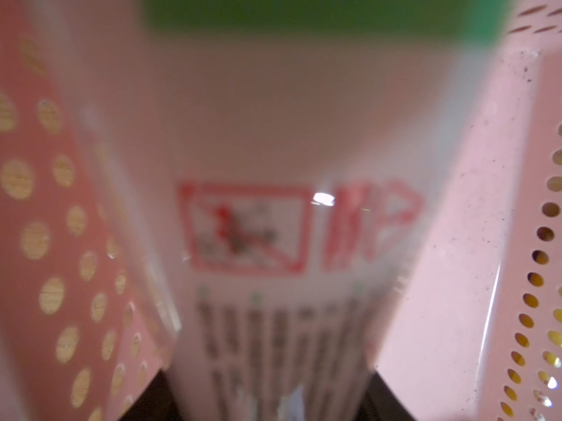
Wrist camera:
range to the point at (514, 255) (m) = 0.163
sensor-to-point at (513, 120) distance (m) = 0.148
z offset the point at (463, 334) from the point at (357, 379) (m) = 0.122
